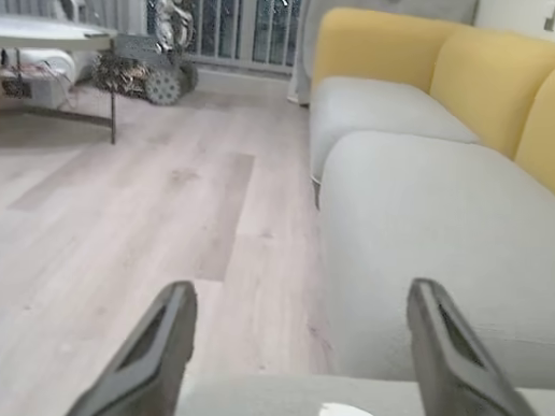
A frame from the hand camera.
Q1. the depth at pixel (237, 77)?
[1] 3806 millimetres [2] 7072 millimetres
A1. 1

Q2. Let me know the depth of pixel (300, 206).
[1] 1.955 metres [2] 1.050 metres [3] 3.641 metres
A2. 1

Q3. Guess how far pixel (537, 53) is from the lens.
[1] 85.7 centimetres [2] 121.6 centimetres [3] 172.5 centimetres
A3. 3

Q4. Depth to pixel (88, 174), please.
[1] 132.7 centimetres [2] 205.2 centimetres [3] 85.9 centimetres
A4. 2

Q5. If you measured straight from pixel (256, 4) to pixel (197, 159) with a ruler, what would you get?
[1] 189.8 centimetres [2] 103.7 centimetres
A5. 1

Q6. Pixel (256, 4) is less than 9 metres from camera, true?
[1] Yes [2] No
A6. 1

